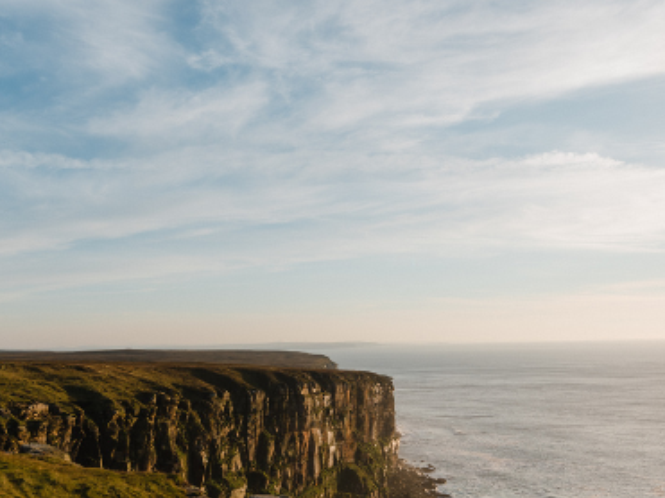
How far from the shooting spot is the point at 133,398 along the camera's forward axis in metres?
63.4

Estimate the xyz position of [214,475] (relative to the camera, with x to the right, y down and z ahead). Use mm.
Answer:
(-11568, 23111, 68673)

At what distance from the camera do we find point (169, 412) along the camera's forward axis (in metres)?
65.0

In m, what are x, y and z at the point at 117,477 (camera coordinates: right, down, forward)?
(-12.65, 13.84, 41.29)

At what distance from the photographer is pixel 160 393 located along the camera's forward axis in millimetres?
67489

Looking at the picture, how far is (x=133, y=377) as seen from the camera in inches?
2977

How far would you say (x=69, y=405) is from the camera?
184 feet

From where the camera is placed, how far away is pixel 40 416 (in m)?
51.9

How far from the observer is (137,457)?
5893 centimetres

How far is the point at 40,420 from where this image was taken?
2031 inches

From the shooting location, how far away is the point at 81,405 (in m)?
58.6
